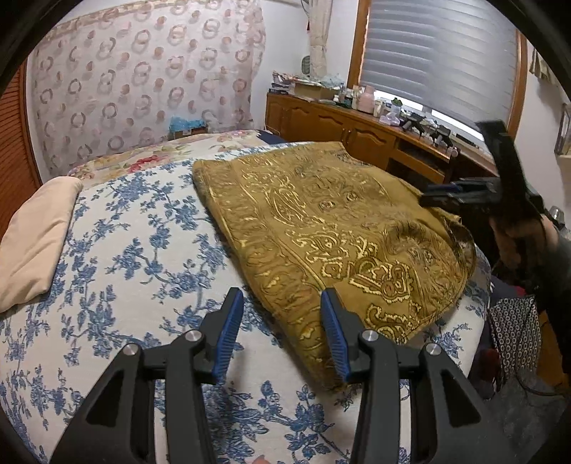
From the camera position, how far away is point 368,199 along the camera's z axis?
0.28m

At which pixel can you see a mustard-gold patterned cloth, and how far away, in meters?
(338, 232), 0.202 meters

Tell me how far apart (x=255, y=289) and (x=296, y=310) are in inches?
1.66

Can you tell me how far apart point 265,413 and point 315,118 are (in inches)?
73.61

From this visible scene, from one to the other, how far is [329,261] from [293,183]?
0.481 ft

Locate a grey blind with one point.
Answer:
(438, 54)

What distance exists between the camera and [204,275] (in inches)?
7.66

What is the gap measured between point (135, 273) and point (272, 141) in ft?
4.25

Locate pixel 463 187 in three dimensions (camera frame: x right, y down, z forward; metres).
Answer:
(0.258, -0.071, 0.230)

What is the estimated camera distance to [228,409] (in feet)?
0.36

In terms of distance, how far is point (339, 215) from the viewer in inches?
9.37

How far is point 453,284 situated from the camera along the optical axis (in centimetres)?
17.0

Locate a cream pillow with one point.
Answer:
[40, 235]

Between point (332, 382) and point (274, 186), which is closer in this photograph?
point (332, 382)

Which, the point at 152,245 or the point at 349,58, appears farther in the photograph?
the point at 349,58

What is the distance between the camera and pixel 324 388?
12.9 cm

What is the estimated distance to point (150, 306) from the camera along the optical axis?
160 millimetres

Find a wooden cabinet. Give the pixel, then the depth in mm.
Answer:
(342, 129), 1440 mm

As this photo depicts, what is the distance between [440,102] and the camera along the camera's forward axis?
1100mm

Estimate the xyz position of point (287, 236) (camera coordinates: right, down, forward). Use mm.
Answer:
(4, -1, 199)

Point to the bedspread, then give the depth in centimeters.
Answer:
[136, 256], 19.6 centimeters

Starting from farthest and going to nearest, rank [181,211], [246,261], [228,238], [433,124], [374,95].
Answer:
[374,95], [433,124], [181,211], [228,238], [246,261]
